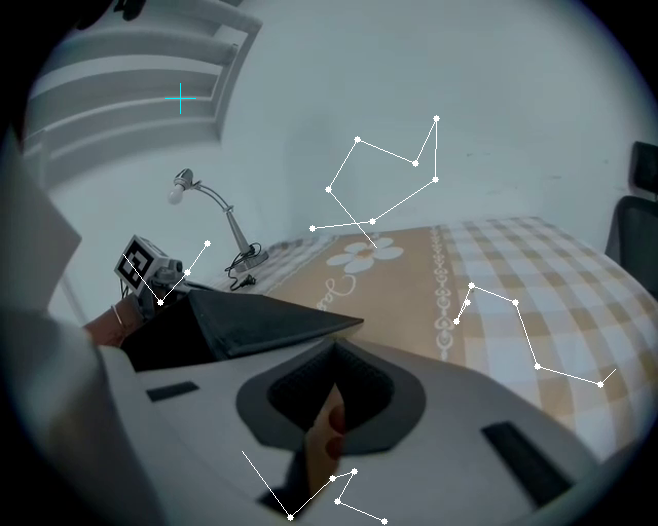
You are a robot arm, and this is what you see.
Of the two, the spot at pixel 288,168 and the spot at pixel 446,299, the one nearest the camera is the spot at pixel 446,299.
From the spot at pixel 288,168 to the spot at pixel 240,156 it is 34.6 centimeters.
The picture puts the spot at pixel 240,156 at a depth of 61.9 centimeters.
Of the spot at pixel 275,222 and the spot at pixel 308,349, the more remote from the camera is the spot at pixel 275,222.
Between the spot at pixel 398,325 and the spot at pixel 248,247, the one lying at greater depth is the spot at pixel 248,247.
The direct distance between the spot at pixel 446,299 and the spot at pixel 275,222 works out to 72.2 centimeters.
